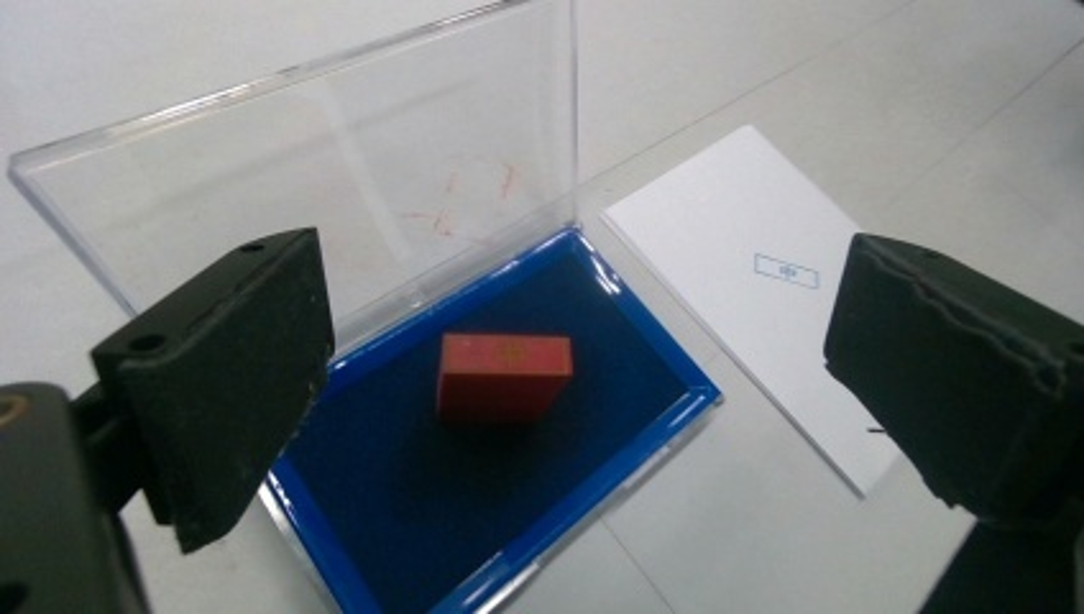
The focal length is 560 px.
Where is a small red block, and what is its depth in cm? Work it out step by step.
Location: (504, 377)
Opposite edges: (438, 378), (568, 378)
Span in pixels = 568 − 438 = 130 px
Actual span ≈ 3.4 cm
Depth = focal length × actual span / span in pixels = 560 × 3.4 / 130 = 14.6 cm
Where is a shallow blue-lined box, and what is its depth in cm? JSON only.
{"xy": [640, 443], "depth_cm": 17.9}
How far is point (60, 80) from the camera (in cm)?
21.2
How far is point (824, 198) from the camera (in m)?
0.271
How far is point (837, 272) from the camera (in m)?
0.250
